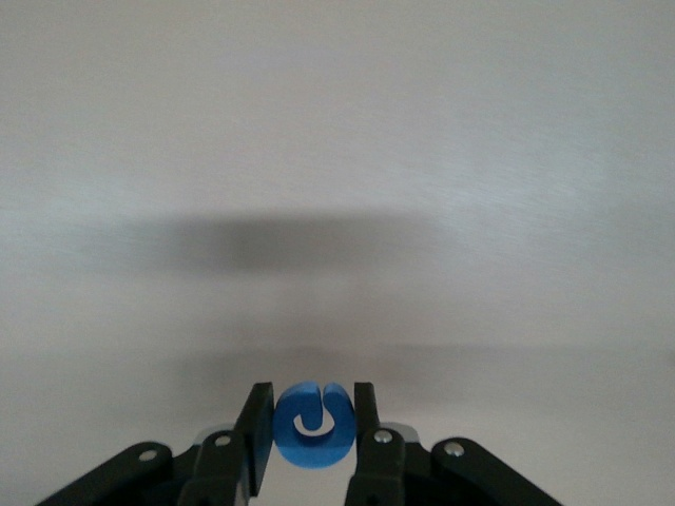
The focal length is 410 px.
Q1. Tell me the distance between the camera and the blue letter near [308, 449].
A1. 140 mm

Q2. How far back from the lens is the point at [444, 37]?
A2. 193 mm

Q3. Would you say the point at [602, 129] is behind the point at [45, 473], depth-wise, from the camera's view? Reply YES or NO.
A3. NO

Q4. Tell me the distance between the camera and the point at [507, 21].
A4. 191 mm

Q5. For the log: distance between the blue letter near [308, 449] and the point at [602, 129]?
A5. 193 mm

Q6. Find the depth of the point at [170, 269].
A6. 215 mm

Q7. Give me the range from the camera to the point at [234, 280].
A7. 212 mm

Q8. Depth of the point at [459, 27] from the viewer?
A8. 193 mm

